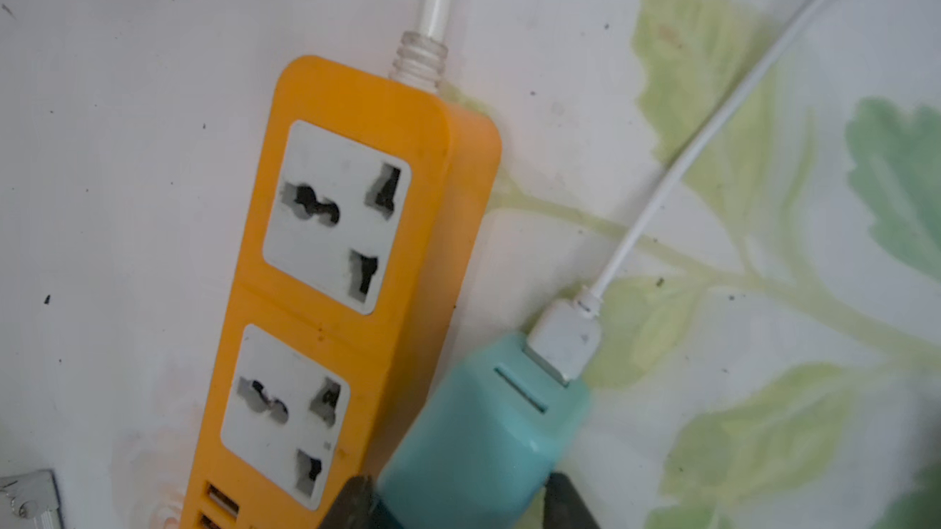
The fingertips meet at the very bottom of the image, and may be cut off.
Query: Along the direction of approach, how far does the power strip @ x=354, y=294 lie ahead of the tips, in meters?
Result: About 0.032 m.
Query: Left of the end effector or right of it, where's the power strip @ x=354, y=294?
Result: Left, judging by the image.
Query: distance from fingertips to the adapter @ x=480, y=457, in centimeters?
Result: Approximately 1.1 cm.
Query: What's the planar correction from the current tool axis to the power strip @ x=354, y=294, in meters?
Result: The gripper should go 0.025 m to the left and 0.026 m up.
